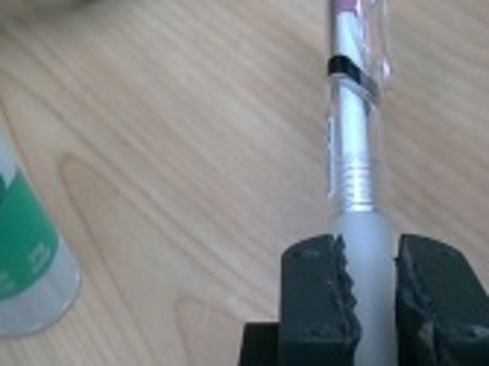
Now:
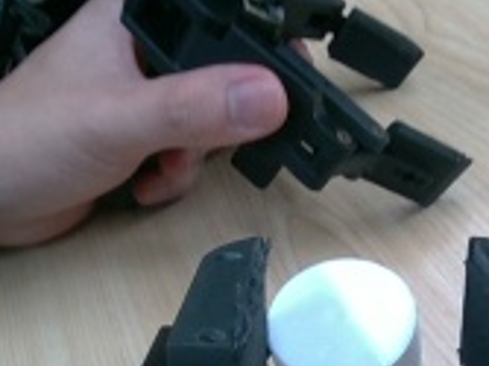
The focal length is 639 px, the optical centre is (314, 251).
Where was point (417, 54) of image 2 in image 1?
out of view
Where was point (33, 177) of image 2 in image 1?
out of view
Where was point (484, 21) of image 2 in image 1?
out of view
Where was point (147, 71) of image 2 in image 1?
out of view
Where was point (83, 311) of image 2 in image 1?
out of view
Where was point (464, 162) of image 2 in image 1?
out of view
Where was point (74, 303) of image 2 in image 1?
out of view
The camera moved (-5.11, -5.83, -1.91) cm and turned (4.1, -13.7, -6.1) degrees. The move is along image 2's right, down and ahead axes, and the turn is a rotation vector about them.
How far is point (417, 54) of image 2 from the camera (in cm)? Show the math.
In image 1: out of view, so can't triangulate
Depth by eye ≈ 29.0 cm
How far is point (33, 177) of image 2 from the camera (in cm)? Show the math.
In image 1: out of view, so can't triangulate
Depth by eye ≈ 22.3 cm
